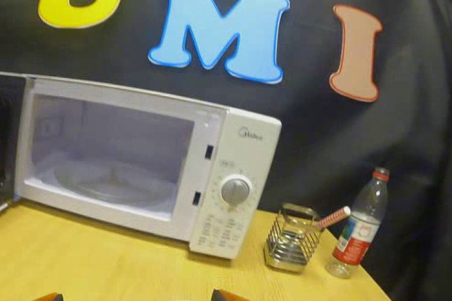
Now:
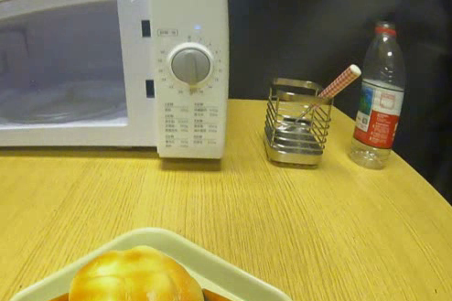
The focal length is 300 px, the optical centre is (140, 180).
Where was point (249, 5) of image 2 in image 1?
hidden
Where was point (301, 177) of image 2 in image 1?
[287, 279]
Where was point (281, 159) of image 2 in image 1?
[275, 265]
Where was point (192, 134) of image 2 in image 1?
[219, 239]
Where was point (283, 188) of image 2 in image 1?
[273, 285]
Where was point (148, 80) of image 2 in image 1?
[197, 192]
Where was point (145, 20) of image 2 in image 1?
[210, 145]
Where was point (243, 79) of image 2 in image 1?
hidden
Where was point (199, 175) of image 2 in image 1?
[214, 268]
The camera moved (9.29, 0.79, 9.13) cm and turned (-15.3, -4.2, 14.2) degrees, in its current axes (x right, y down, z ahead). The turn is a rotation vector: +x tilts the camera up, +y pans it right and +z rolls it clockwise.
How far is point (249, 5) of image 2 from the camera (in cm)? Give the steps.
Match in image 1: hidden, so can't triangulate
Estimated depth ≈ 46.9 cm
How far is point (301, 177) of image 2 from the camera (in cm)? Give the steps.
Match in image 1: (287, 279)
Lens distortion: too large to triangulate
Estimated depth ≈ 31.9 cm
